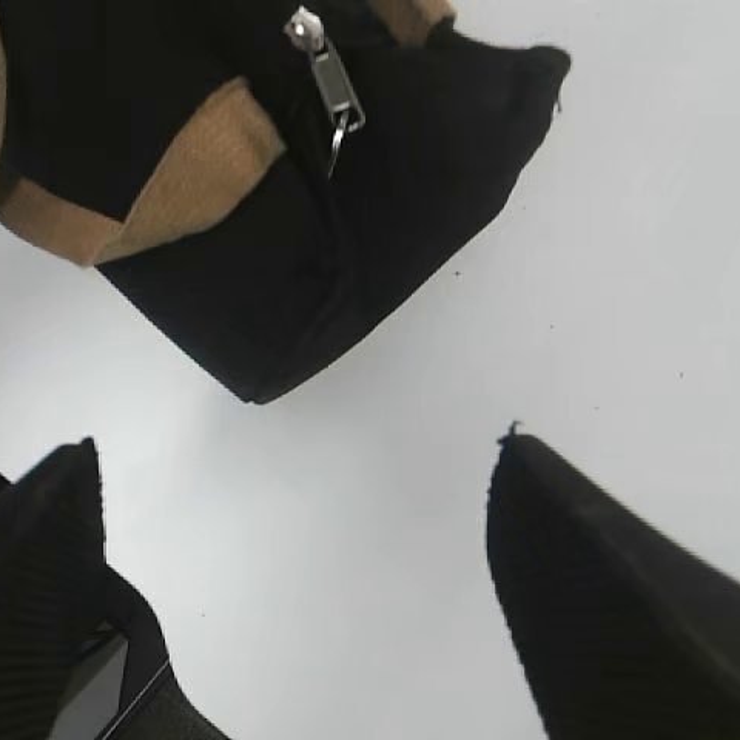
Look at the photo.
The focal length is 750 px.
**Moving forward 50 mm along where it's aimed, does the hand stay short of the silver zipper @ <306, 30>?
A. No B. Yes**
B

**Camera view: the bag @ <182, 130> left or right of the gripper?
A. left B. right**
A

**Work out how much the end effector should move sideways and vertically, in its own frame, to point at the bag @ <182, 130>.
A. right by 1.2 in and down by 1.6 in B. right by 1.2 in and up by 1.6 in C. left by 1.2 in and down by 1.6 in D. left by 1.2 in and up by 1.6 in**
D

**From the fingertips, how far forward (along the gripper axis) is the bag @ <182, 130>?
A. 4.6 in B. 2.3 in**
A

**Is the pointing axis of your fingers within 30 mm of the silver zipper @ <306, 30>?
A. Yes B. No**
B

